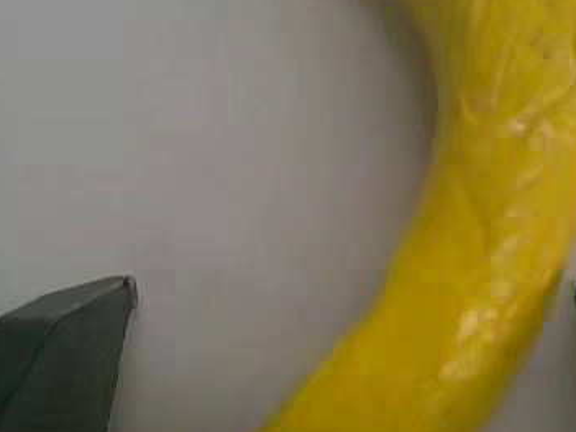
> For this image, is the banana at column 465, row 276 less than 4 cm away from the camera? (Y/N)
N
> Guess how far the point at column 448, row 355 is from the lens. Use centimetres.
7.2 cm
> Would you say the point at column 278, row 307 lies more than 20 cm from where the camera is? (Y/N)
N
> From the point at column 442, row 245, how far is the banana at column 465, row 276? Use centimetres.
0.5 cm
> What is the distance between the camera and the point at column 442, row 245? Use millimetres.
77 mm
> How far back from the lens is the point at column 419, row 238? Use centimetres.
7.9 cm
